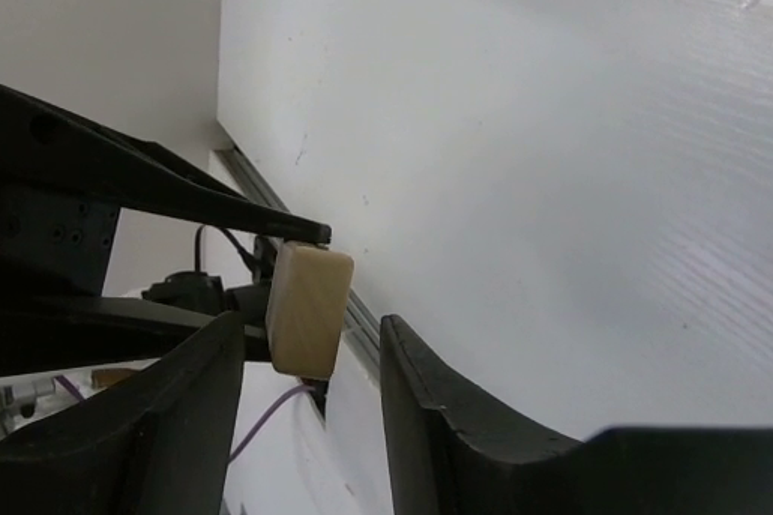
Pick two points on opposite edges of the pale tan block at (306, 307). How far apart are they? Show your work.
True span ≈ 2.9 cm
Opposite edges: (294, 374), (318, 248)
Span in pixels = √((318 − 294)² + (374 − 248)²) = 128 px
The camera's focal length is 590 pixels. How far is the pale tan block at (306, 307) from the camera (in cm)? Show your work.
Depth = focal length × true span / span in pixels = 590 × 2.9 / 128 = 13.4 cm
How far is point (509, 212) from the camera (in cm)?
32.2
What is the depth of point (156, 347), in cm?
15.8
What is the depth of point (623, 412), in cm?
27.1
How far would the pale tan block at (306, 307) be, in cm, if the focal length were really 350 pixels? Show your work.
Depth = focal length × true span / span in pixels = 350 × 2.9 / 128 = 7.9 cm
